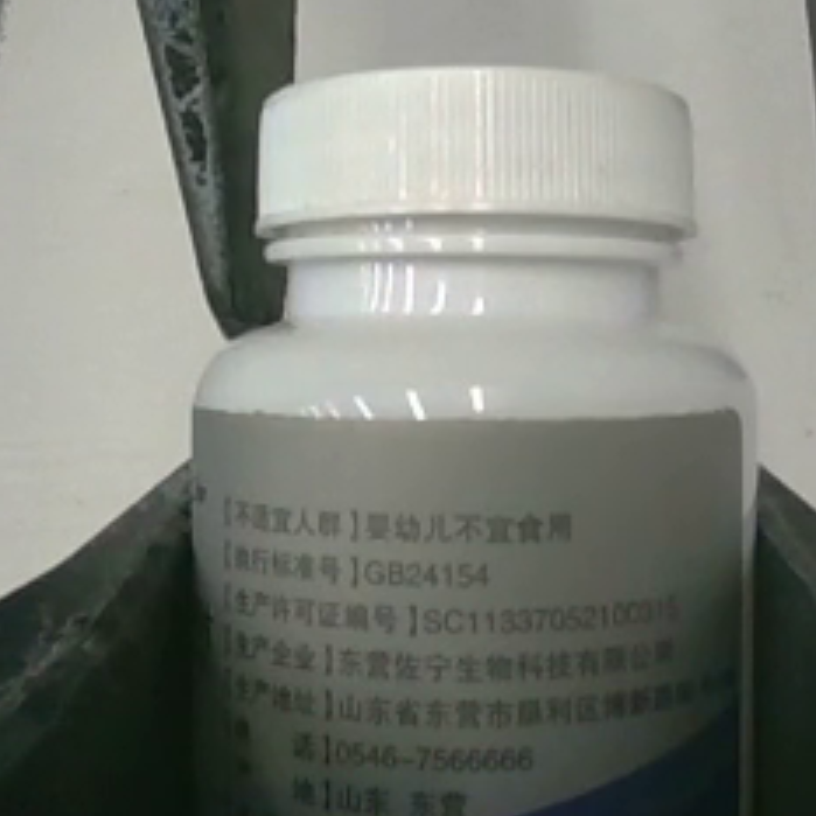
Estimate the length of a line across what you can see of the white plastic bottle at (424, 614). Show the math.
True size ~ 4.4 cm
Edge pixels: (201, 614), (744, 614)
Size in the image = 744 - 201 = 543 px
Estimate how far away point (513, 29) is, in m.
0.431
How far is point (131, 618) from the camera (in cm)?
10.2
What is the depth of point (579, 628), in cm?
10.0
